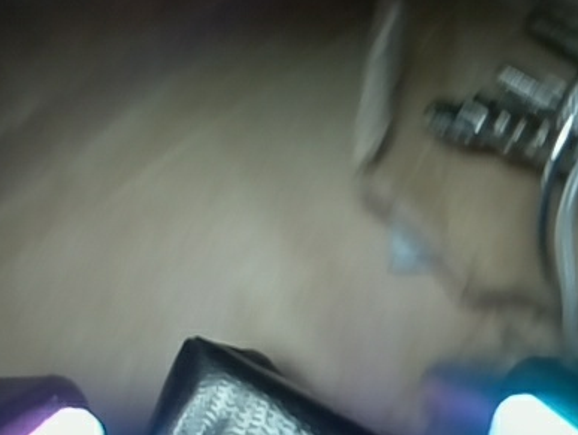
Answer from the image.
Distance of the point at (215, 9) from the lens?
9.6 cm

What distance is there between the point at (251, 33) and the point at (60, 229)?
5.0 cm

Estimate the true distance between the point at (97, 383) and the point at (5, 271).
2.6 cm

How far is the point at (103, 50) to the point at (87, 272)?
4.4 cm

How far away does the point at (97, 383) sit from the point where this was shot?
7.5 cm

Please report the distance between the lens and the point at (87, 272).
8.1 cm

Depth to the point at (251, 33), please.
9.4 cm

